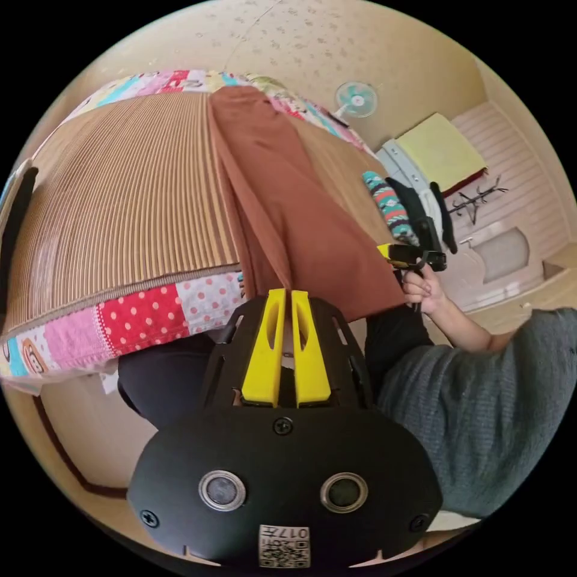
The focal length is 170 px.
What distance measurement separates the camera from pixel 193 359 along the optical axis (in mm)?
240
